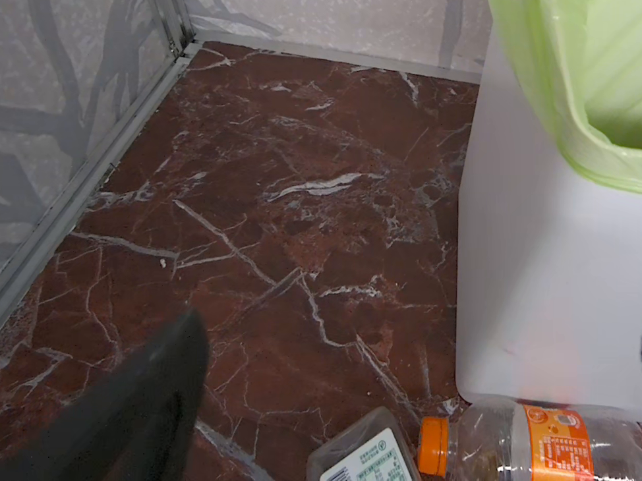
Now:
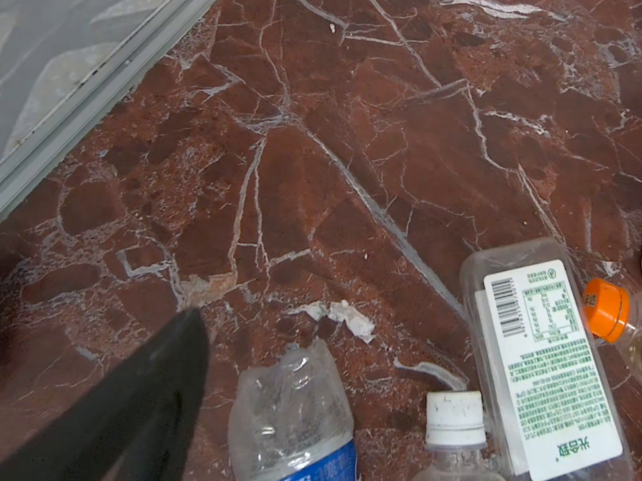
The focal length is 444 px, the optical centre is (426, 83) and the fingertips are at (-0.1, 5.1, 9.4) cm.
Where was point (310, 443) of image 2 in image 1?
out of view
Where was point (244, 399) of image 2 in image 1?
out of view
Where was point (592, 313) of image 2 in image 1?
[418, 458]
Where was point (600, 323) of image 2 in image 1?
[428, 462]
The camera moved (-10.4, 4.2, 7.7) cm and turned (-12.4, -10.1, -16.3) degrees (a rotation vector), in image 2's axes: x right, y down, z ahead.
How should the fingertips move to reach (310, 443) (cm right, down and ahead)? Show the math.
Same point in image 1: out of view, so can't triangulate
Estimated depth ≈ 21.1 cm
Right of the camera ≈ -5.5 cm
Down from the camera ≈ 16.0 cm
Offset = (right, down, depth) − fingertips = (-5.5, 16.0, 21.1) − (-0.1, 5.1, 9.4) = (-5.4, 10.9, 11.7) cm
Between the fingers? no
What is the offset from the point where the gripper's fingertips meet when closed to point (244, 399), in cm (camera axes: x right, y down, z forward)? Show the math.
Same point in image 1: out of view, so can't triangulate
Estimated depth ≈ 21.7 cm
Right of the camera ≈ -8.9 cm
Down from the camera ≈ 14.5 cm
Offset = (right, down, depth) − fingertips = (-8.9, 14.5, 21.7) − (-0.1, 5.1, 9.4) = (-8.8, 9.4, 12.3) cm
Between the fingers? no
